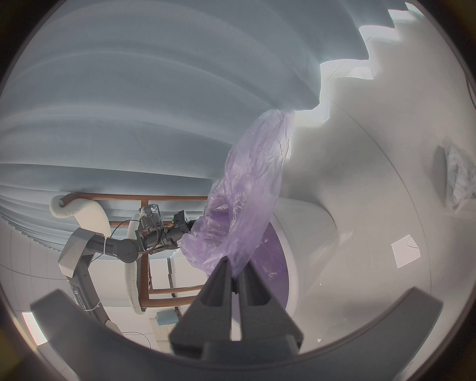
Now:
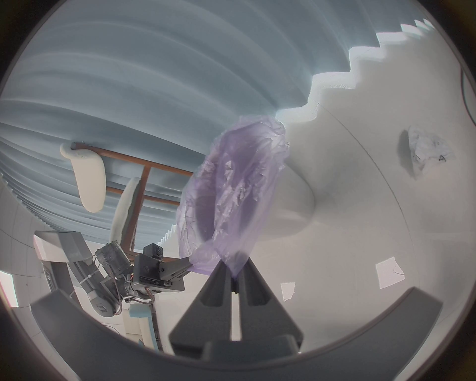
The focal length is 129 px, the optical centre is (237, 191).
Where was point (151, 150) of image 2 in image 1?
[143, 184]
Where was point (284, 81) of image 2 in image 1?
[289, 80]
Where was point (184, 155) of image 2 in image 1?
[181, 180]
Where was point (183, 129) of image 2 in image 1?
[171, 158]
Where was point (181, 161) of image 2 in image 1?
[179, 187]
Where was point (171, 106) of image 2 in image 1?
[150, 135]
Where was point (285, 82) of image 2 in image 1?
[291, 81]
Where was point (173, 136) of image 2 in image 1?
[162, 168]
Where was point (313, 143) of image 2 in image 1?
[332, 157]
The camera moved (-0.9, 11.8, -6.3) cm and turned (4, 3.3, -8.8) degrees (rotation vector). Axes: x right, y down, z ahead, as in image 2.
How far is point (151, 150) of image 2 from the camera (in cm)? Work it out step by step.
Same point in image 1: (143, 184)
Lens distortion: too large to triangulate
Estimated depth ≈ 45.8 cm
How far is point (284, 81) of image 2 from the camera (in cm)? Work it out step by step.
Same point in image 1: (289, 80)
Lens distortion: too large to triangulate
Estimated depth ≈ 27.8 cm
